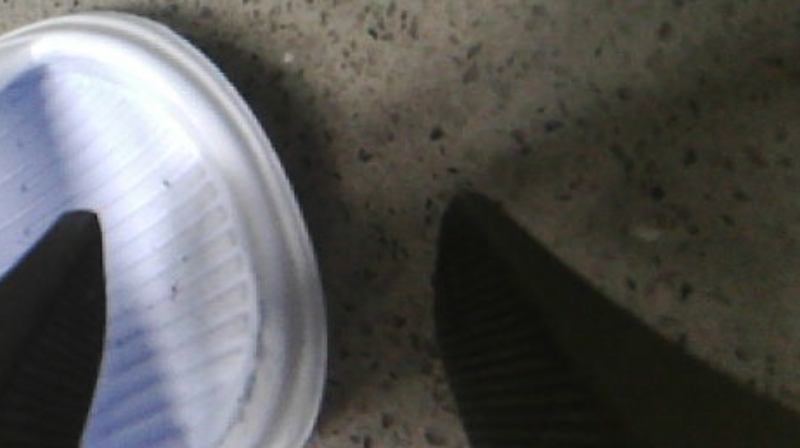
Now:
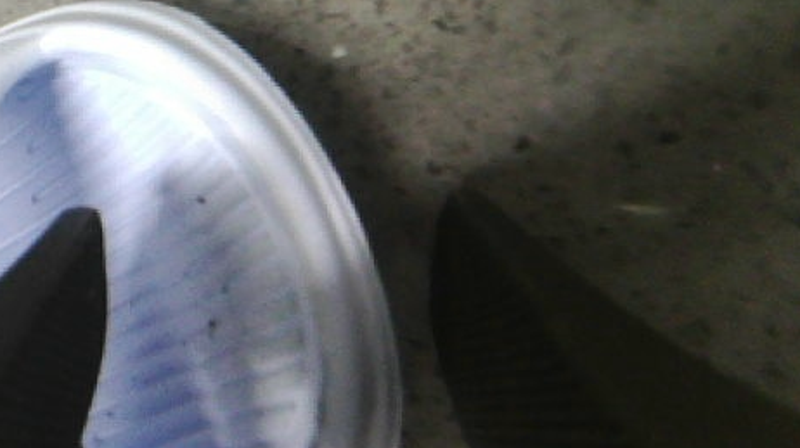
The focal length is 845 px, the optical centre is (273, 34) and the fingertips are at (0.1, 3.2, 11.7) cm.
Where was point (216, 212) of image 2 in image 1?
[178, 192]
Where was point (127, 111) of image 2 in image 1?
[105, 109]
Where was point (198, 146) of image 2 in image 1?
[165, 137]
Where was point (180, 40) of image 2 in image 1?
[154, 48]
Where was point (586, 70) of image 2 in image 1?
[489, 70]
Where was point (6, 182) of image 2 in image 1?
out of view
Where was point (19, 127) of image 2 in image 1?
[11, 124]
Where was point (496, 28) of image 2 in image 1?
[417, 35]
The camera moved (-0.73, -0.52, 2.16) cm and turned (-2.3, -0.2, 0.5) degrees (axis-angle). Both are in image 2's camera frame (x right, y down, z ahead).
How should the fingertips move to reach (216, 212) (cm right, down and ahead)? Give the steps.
Match in image 1: (178, 192)
Lens distortion: small
Corrected for the turn = (178, 192) rotated by (2.3, 0.2, -0.5) degrees = (183, 158)
Shift in y = 158 - 212 = -54 px
Pixels from centre = 158 - 34 = 124 px
Depth = (focal length · move down - pixels from centre · move ahead) / shift = (845 · (-0.52) - 124 · 2.16) / (-54) = (-439.4 - 267.84) / (-54) = -707.24 / (-54) = 13.1 cm
Right of the camera = (x - centre x) · depth / focal length = (216 - 273) · 13.1 / 845 = -0.9 cm
Down from the camera = (y - centre y) · depth / focal length = (212 - 34) · 13.1 / 845 = 2.8 cm
From the fingertips = (right, down, depth) - fingertips = (-0.9, 2.8, 13.1) - (0.1, 3.2, 11.7) = (-1.0, -0.4, 1.4) cm
Would closing now pinch that exact spot? maybe
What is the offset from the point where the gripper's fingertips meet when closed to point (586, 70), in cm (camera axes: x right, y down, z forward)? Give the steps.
Match in image 1: (489, 70)
Lens distortion: small
Corrected for the turn = (489, 70) rotated by (2.3, 0.2, -0.5) degrees = (492, 34)
Shift in x = 492 - 586 = -94 px
Pixels from centre = 492 - 273 = 219 px
Depth = (focal length · move right - pixels from centre · move ahead) / shift = (845 · (-0.73) - 219 · 2.16) / (-94) = (-616.85 - 473.04) / (-94) = -1089.89 / (-94) = 11.6 cm
Right of the camera = (x - centre x) · depth / focal length = (586 - 273) · 11.6 / 845 = 4.3 cm
Down from the camera = (y - centre y) · depth / focal length = (70 - 34) · 11.6 / 845 = 0.5 cm
From the fingertips = (right, down, depth) - fingertips = (4.3, 0.5, 11.6) - (0.1, 3.2, 11.7) = (4.2, -2.7, -0.1) cm
Would closing now pinch that exact spot? no
